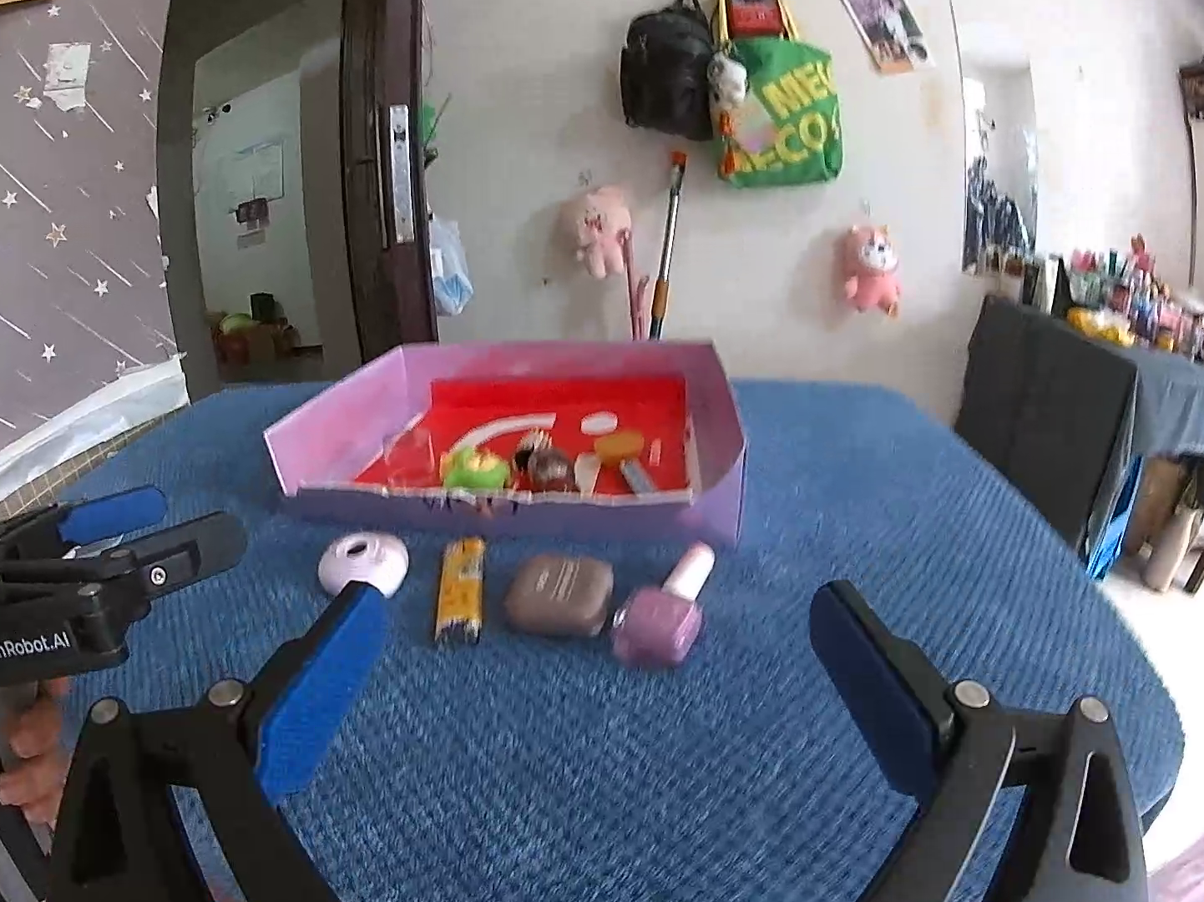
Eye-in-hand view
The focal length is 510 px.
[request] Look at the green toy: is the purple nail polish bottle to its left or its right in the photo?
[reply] Right
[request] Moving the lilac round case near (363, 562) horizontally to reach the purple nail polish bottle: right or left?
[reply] Right
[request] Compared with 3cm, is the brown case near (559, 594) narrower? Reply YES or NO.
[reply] NO
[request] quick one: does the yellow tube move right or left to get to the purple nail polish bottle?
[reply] Right
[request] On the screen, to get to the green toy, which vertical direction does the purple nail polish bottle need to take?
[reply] Up
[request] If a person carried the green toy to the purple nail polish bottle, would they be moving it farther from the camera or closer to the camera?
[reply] Closer
